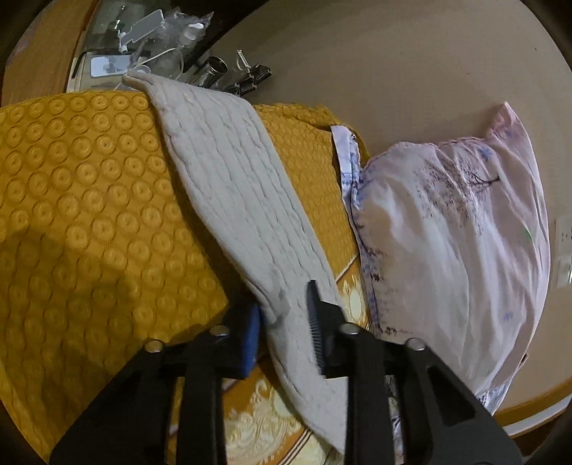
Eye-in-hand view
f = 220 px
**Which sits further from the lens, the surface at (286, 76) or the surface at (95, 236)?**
the surface at (286, 76)

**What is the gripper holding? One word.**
Nothing

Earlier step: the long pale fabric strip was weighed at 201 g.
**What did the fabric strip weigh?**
The fabric strip weighed 201 g.

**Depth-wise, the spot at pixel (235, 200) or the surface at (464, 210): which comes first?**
the spot at pixel (235, 200)

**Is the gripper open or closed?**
It is open

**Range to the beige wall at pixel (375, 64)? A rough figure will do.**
roughly 31 centimeters

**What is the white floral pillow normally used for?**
Resting the head

